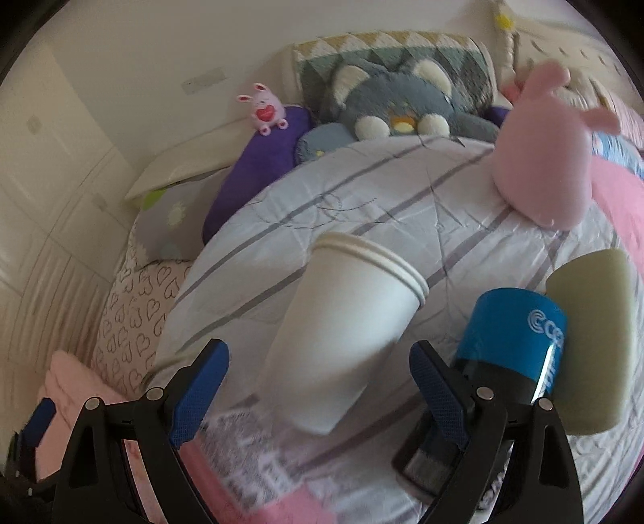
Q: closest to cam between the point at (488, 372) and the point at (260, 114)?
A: The point at (488, 372), it seems.
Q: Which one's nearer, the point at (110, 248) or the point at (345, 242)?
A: The point at (345, 242), I think.
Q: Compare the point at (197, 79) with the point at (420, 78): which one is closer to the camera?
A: I'd say the point at (420, 78).
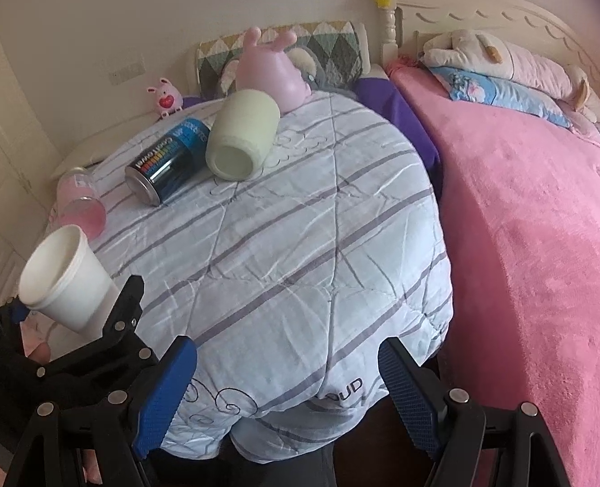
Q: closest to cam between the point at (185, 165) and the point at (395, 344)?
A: The point at (395, 344), it seems.
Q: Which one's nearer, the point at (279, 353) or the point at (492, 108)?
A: The point at (279, 353), I think.
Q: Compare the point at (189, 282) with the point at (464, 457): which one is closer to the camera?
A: I'd say the point at (464, 457).
